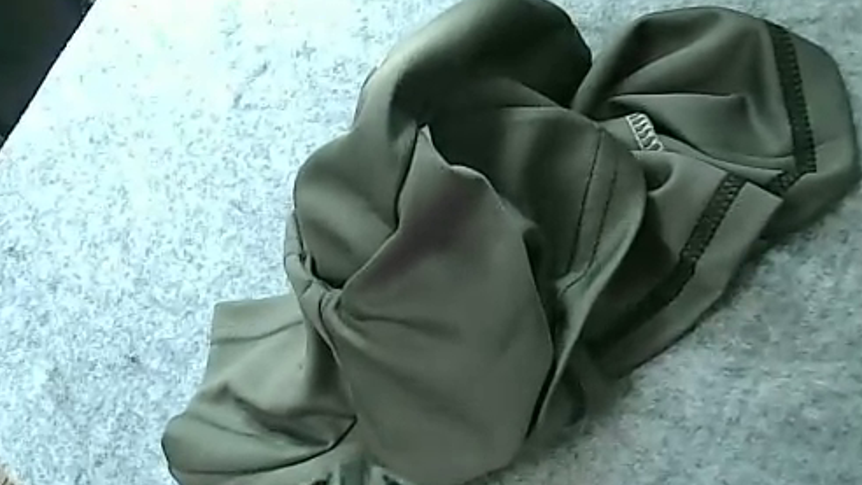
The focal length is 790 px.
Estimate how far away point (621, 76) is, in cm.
28.1
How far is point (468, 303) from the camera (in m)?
0.222
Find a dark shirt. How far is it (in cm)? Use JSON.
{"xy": [463, 268], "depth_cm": 21.9}
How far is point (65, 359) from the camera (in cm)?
37.1
